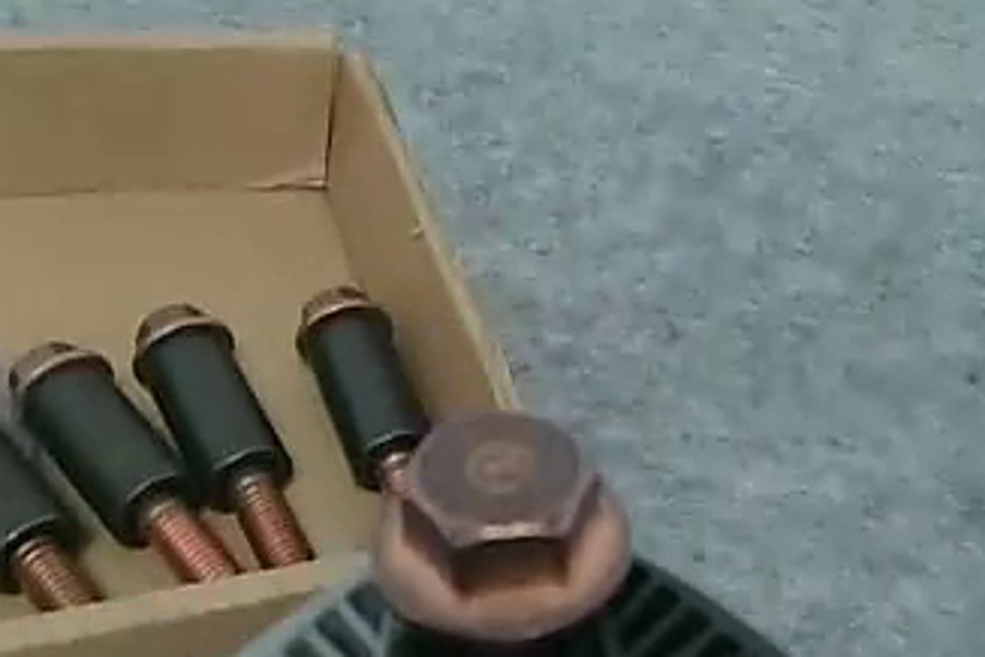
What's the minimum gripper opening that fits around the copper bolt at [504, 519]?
~20 mm
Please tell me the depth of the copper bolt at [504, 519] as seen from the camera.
~115 mm
